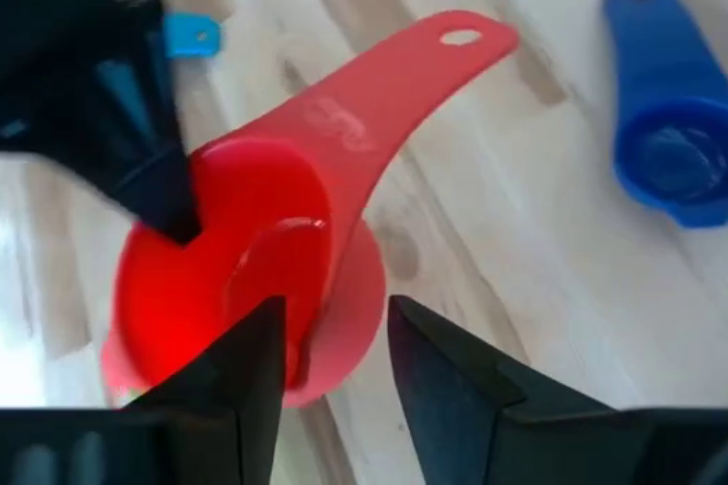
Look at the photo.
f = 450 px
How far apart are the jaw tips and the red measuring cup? About 53 mm
